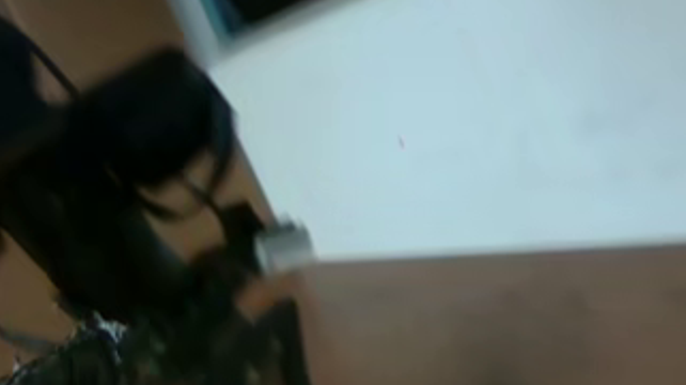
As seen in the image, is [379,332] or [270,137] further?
[270,137]

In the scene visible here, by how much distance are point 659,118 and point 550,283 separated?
0.210 meters

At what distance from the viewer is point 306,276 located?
3.655 feet

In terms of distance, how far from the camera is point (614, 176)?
2.252ft

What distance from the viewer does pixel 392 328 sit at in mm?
799

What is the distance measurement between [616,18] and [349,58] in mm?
374

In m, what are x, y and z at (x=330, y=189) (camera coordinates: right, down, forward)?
(-0.014, -0.006, 1.039)

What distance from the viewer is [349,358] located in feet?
2.562

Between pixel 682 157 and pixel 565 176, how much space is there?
0.449 feet

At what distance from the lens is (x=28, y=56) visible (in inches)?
13.93

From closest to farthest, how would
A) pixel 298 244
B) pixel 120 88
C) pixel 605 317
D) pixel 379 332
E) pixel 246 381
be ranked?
pixel 246 381
pixel 120 88
pixel 298 244
pixel 605 317
pixel 379 332

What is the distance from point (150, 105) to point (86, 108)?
1.23 inches

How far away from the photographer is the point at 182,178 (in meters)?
0.404

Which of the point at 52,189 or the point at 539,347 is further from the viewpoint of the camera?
the point at 539,347

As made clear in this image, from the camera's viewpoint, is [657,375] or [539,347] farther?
[539,347]

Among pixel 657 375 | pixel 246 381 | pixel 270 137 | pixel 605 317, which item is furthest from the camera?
pixel 270 137

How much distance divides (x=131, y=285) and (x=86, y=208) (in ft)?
0.147

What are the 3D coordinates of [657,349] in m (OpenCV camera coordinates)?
(0.251, 0.127, 0.533)

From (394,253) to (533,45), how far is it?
0.405 m

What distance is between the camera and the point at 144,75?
39.7 centimetres

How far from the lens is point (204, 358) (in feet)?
1.179

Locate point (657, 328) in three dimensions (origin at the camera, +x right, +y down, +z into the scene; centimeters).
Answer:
(26.4, 11.5, 55.9)

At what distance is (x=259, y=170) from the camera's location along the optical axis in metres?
1.151
